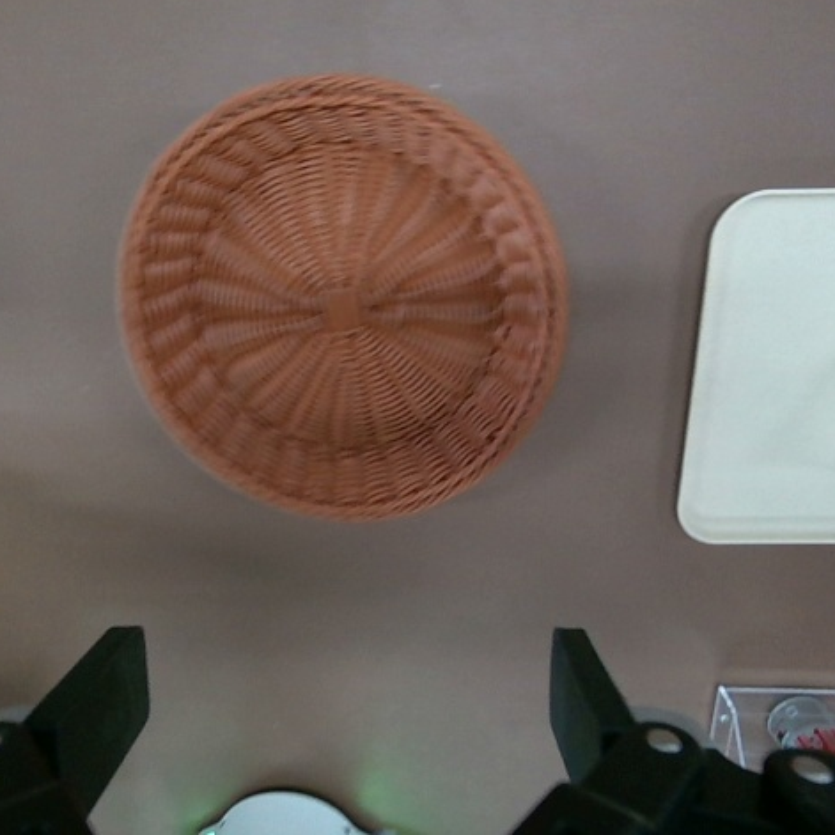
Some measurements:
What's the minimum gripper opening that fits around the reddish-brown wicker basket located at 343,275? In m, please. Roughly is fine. 0.29 metres
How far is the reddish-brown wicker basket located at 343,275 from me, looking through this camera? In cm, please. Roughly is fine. 48 centimetres
